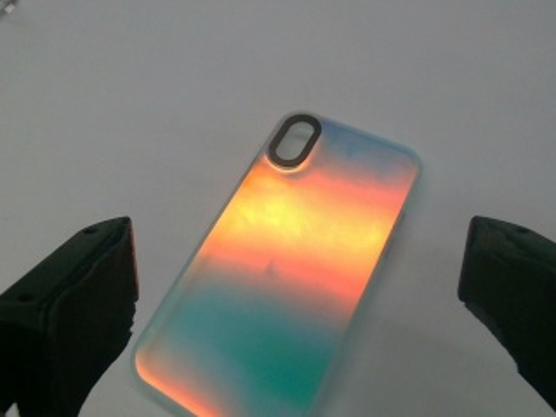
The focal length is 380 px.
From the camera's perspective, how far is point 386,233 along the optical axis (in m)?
0.17

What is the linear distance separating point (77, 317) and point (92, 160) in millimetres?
157

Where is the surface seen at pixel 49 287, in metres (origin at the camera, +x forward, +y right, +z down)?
(0.062, -0.038, 0.013)

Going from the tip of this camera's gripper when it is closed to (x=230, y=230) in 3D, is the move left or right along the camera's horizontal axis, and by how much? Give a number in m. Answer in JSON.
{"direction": "left", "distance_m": 0.027}

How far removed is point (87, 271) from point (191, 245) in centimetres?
10.8

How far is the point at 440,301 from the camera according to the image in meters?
0.16

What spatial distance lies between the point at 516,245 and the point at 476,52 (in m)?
0.17

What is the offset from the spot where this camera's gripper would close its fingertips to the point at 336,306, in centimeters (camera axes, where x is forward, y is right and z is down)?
(4.9, 2.0, 3.3)

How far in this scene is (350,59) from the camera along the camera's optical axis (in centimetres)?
21.8

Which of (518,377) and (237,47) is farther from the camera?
(237,47)

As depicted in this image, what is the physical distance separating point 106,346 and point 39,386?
0.055 feet

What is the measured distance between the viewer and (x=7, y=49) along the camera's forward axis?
24.0cm

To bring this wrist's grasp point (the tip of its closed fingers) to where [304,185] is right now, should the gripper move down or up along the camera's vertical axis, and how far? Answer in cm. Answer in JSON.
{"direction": "up", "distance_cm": 2.0}

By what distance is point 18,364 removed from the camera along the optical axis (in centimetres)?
5.9

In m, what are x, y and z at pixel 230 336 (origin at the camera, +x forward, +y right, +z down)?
(0.159, -0.020, 0.054)

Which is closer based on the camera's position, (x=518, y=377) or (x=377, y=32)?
(x=518, y=377)

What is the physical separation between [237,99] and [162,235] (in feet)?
0.28

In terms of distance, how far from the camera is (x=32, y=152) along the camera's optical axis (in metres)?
0.20

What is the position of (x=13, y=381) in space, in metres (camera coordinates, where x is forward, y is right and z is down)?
(0.059, -0.043, 0.028)

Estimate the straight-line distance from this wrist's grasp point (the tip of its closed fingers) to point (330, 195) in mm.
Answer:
75

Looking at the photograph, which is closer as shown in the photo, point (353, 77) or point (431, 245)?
point (431, 245)

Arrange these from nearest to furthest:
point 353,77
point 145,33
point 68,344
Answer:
point 68,344 < point 353,77 < point 145,33

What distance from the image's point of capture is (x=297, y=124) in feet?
0.66

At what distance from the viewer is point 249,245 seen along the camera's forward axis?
175 mm

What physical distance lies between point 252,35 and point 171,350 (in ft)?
0.60

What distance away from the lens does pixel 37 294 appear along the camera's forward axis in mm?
60

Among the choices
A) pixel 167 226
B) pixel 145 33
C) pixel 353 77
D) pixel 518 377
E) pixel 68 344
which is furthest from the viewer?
pixel 145 33
